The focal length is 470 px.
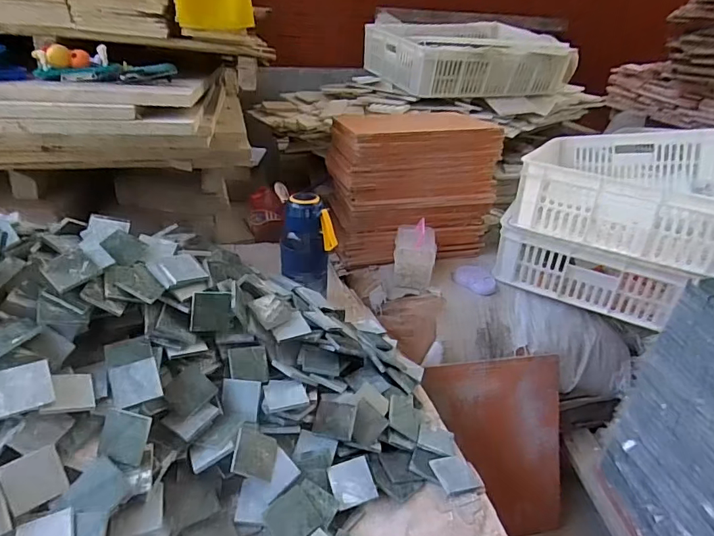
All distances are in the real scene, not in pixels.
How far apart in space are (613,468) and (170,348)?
95.4 centimetres

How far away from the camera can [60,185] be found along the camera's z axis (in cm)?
106.5

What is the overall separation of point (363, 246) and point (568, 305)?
48.0 cm

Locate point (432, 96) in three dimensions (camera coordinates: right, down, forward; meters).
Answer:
(0.229, -0.523, 1.449)

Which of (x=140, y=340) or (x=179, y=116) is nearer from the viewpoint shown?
(x=140, y=340)

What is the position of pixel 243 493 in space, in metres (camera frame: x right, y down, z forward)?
(-0.130, 0.260, 0.546)

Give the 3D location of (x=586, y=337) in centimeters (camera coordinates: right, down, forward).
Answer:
(51.2, 15.5, 106.1)

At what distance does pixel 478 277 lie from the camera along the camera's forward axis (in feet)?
3.541

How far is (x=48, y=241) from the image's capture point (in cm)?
60.2

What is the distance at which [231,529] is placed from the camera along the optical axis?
516 mm

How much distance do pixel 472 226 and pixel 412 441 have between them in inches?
24.97

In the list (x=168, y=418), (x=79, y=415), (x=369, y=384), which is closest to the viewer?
(x=79, y=415)

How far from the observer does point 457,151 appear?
3.420 ft

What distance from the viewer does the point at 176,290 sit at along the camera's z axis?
0.612 metres

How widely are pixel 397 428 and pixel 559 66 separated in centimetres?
135.2

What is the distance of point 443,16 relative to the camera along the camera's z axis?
2.275m

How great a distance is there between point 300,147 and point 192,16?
691 millimetres

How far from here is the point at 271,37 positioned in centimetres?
226.6

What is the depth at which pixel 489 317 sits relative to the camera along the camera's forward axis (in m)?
1.036

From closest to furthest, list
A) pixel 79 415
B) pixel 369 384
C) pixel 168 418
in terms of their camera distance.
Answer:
1. pixel 79 415
2. pixel 168 418
3. pixel 369 384

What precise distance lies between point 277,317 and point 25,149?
0.691 meters

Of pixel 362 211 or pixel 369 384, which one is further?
pixel 362 211

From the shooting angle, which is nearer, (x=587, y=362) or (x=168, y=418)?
(x=168, y=418)
